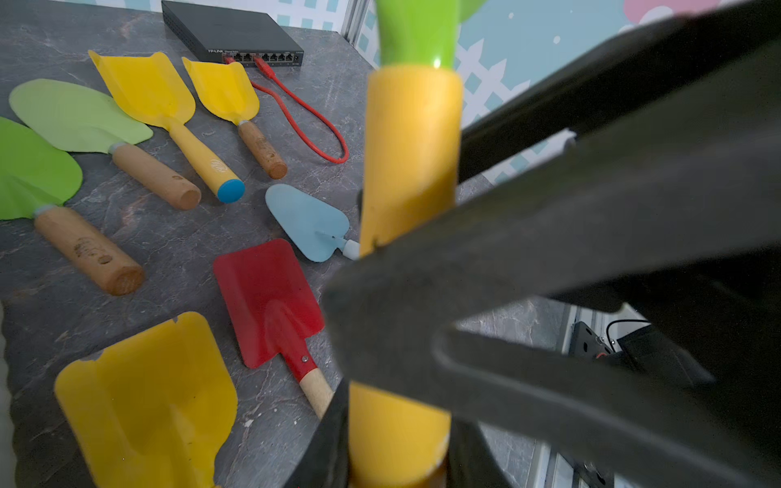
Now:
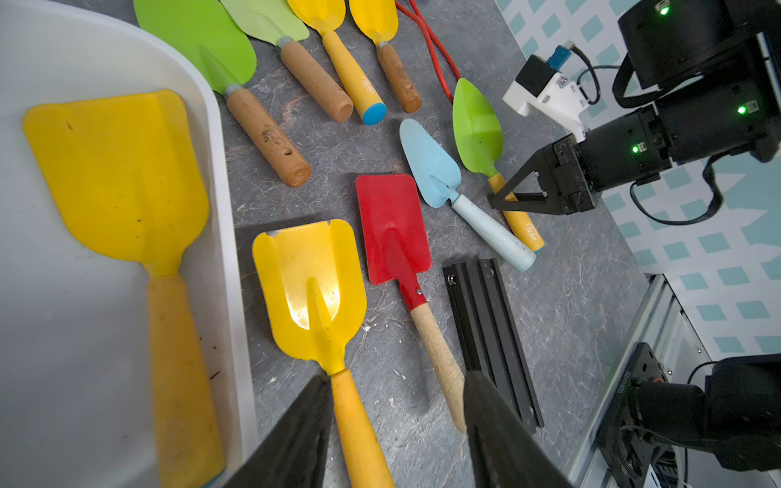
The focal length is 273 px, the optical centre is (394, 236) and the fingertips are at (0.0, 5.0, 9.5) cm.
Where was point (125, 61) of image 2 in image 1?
out of view
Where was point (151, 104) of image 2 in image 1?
out of view
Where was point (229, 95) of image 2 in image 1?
[36, 219]
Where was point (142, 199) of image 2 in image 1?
out of view
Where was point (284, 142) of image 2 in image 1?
[103, 250]
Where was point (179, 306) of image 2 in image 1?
out of view
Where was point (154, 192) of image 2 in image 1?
out of view
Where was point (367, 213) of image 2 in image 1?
[232, 293]
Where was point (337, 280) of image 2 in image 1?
[198, 381]
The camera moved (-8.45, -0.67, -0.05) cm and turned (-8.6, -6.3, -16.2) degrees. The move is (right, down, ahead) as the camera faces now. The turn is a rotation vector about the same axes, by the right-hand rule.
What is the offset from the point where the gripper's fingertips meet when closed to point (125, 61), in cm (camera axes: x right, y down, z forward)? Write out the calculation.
Match in image 1: out of view, so can't triangulate
Estimated depth ≈ 14.5 cm
Right of the camera ≈ -14.4 cm
Down from the camera ≈ -8.7 cm
Offset = (right, down, depth) − fingertips = (-14.4, -8.7, 14.5) − (0.0, 5.0, 9.5) = (-14.4, -13.7, 5.0) cm
Would closing now pinch that exact spot? no
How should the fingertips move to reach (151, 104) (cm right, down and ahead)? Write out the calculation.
Match in image 1: out of view, so can't triangulate
Estimated depth ≈ 16.0 cm
Right of the camera ≈ -14.3 cm
Down from the camera ≈ -7.2 cm
Offset = (right, down, depth) − fingertips = (-14.3, -7.2, 16.0) − (0.0, 5.0, 9.5) = (-14.3, -12.2, 6.5) cm
Would closing now pinch that exact spot? no
